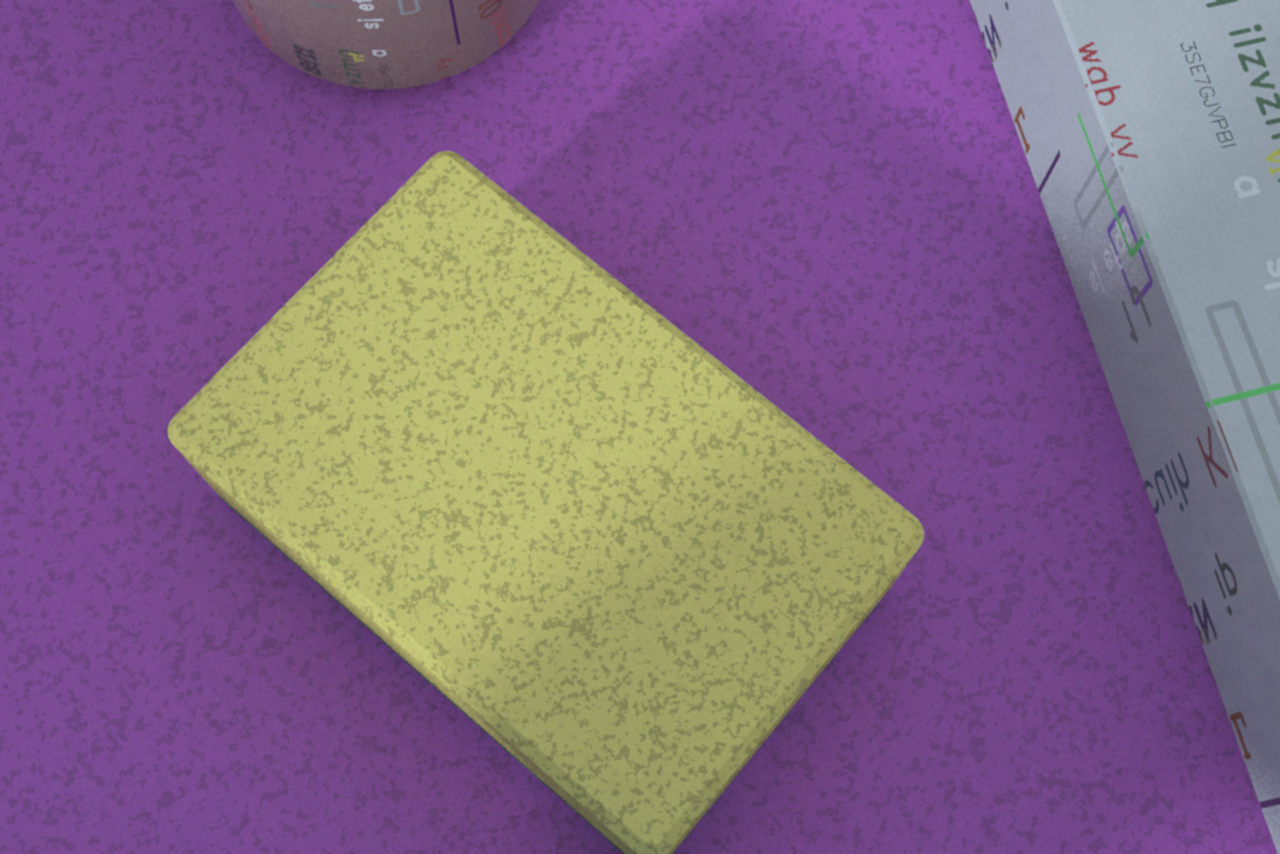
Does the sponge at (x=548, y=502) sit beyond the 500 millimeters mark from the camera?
No
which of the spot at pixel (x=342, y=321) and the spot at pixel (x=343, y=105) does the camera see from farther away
The spot at pixel (x=343, y=105)
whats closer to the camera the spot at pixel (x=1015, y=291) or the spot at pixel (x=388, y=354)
The spot at pixel (x=388, y=354)
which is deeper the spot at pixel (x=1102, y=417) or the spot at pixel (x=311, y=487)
The spot at pixel (x=1102, y=417)
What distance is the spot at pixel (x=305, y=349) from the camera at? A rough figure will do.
277 millimeters
